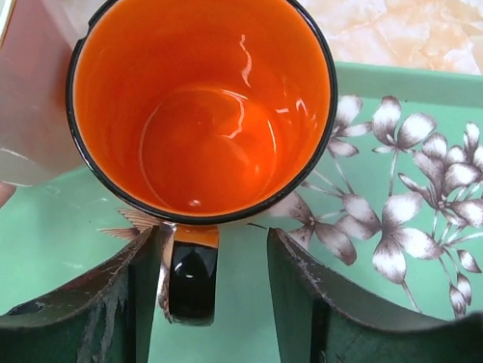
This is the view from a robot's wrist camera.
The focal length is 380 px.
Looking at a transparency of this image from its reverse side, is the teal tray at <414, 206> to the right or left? Left
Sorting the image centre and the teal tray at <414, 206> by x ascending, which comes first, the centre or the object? The centre
